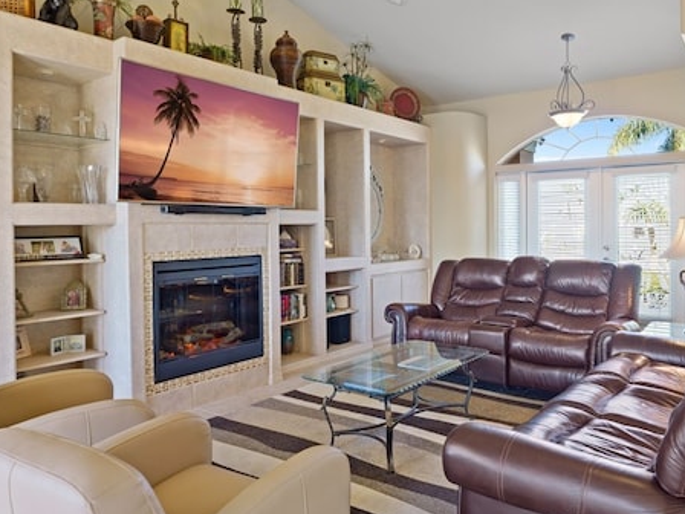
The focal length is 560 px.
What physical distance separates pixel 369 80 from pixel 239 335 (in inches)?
121

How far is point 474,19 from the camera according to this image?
5.06 metres

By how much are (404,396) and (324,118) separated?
2662mm

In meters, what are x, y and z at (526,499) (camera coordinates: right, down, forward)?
(0.56, 0.74, 1.71)

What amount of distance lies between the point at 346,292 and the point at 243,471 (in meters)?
3.11

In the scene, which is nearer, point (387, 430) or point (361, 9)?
point (387, 430)

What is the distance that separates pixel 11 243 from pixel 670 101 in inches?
236

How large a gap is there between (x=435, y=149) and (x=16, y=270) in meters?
4.68

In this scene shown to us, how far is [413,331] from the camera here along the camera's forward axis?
14.8 feet

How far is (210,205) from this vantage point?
415 cm

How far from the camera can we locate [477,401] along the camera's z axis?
3961mm

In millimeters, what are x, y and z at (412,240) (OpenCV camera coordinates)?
(864, -200, 6855)

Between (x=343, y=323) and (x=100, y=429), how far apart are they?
3.83m

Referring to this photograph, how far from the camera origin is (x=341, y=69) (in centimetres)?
605

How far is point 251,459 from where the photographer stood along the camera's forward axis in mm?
3115

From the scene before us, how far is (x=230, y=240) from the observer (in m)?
4.39

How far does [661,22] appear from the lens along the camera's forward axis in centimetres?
470

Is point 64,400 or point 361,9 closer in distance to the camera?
point 64,400

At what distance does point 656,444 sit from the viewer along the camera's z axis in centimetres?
206

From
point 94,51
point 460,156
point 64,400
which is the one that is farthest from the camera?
point 460,156

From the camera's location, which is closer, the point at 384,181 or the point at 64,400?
the point at 64,400

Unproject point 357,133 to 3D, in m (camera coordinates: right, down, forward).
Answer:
(0.16, -1.28, 5.78)

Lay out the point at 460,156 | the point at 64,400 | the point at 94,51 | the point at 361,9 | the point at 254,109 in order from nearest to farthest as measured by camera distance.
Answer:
1. the point at 64,400
2. the point at 94,51
3. the point at 254,109
4. the point at 361,9
5. the point at 460,156
